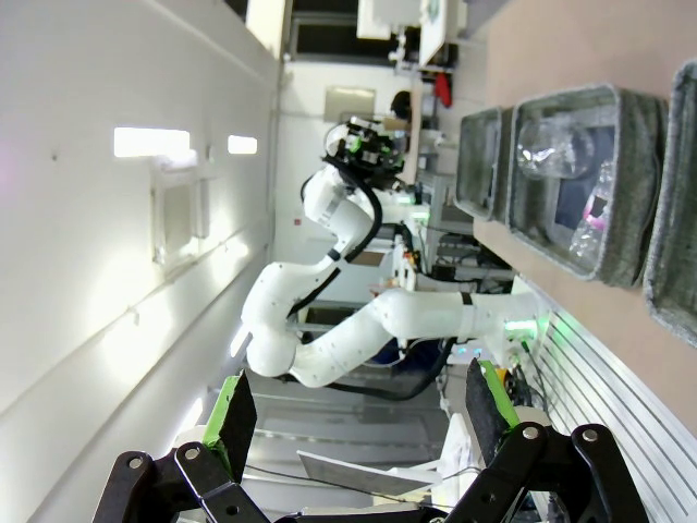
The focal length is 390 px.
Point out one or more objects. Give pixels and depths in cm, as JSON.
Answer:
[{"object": "white wall", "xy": [121, 274], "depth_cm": 227.9}]

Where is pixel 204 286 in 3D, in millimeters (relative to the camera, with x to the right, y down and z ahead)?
(-1380, 141, 3723)

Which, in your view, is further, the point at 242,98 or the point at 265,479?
the point at 242,98

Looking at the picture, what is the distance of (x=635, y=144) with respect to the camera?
12.53 inches

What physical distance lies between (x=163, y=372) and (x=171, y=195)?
4.720 ft

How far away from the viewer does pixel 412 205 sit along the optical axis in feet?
8.22

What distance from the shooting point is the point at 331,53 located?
5.68 meters

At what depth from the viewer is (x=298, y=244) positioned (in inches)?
259.37

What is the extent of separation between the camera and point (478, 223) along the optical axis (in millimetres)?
1016

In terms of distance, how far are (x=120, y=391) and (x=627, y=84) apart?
2.84 meters

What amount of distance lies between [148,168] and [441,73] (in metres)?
3.92

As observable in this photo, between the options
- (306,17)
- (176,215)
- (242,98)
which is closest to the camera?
(176,215)

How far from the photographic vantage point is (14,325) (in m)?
1.34

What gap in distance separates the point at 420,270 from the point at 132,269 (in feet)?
6.32

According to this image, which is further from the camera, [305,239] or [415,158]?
[305,239]

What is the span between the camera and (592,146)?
46.1 centimetres

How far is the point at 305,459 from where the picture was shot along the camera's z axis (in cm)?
88.5

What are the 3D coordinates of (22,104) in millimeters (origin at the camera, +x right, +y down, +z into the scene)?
(-1438, -744, 1224)
